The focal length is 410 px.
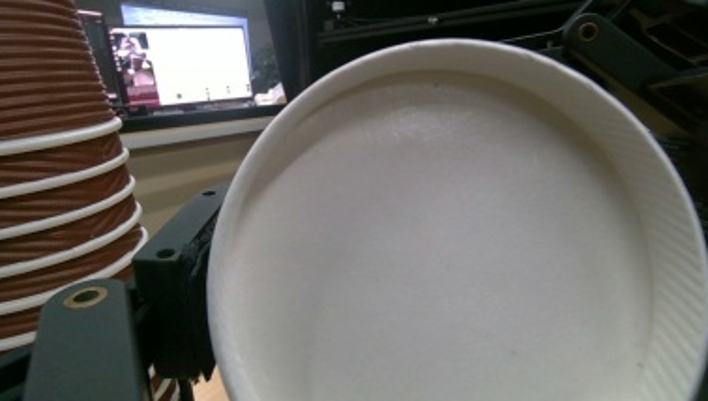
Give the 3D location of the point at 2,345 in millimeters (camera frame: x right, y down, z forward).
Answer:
(-124, 51, 143)

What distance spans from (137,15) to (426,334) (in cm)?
212.3

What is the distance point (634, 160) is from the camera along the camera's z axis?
0.079m

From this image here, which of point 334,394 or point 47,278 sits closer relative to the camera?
point 334,394

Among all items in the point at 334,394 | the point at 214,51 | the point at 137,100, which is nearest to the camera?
the point at 334,394

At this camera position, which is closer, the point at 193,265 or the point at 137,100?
the point at 193,265

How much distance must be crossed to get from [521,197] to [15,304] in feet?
0.551

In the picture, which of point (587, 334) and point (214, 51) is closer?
point (587, 334)

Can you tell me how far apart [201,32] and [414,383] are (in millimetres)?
2137

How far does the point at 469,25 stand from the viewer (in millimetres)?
1048

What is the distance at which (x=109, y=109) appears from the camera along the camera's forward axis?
172 millimetres

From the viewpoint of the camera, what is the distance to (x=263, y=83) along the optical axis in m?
2.230

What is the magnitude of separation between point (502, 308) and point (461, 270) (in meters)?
0.011

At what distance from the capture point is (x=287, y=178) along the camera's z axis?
0.274ft

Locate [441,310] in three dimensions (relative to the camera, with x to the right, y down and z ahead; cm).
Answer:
(1.7, 2.1, 8.0)

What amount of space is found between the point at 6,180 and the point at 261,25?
2297 mm

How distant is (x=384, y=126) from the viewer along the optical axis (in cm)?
8.5

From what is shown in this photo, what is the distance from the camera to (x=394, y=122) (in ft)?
0.280

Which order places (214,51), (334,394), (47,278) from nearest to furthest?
(334,394)
(47,278)
(214,51)

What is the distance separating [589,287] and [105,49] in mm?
1984

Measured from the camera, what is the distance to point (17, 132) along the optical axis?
0.441 ft

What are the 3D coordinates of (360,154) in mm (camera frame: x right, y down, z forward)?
(1, -10, 85)

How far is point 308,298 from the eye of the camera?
0.266 ft
